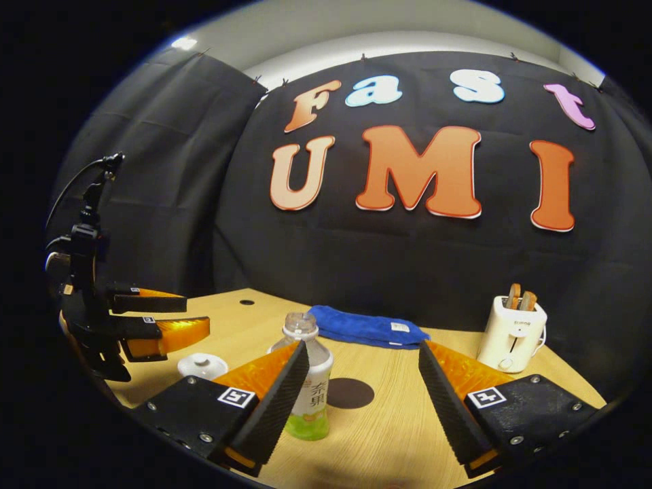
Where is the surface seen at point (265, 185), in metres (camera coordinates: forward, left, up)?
(0.811, 0.246, 0.262)

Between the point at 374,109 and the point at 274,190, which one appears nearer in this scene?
the point at 374,109

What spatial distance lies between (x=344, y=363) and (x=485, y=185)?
1.828ft

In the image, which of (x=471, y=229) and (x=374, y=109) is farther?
(x=374, y=109)

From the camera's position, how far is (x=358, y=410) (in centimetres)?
22.0

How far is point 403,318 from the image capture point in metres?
0.544

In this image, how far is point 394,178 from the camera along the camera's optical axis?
0.537 m

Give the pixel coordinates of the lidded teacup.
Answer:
[202,365]

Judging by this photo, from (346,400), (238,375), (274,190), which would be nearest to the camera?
(238,375)

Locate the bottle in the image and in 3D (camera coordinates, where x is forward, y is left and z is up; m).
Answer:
[311,382], at (0.154, 0.019, -0.135)

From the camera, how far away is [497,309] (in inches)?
11.45

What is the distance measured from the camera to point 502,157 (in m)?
0.376

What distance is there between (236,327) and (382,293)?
1.311 ft

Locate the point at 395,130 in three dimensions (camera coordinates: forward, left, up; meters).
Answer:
(0.541, -0.189, 0.386)

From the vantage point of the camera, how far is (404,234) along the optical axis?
531 mm

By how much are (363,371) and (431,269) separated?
32.5cm

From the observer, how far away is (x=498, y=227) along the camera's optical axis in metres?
0.395

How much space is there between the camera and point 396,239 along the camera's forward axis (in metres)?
0.543

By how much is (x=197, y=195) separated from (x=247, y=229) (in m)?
0.345

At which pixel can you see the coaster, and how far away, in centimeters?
(349, 392), 26.8 centimeters
